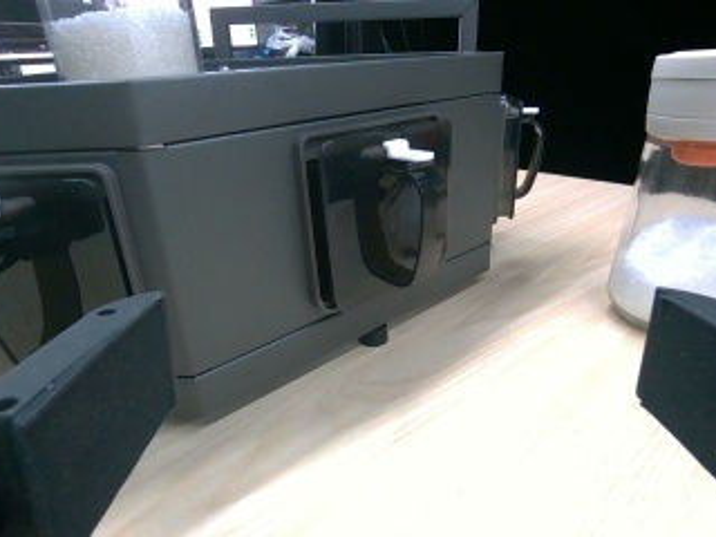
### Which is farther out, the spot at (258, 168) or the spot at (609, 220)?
The spot at (609, 220).

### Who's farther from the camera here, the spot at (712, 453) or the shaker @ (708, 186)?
The shaker @ (708, 186).

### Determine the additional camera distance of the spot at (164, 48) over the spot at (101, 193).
3.7 cm.

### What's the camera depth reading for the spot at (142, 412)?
8.3 cm.

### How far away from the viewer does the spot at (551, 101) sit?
99.8 cm.

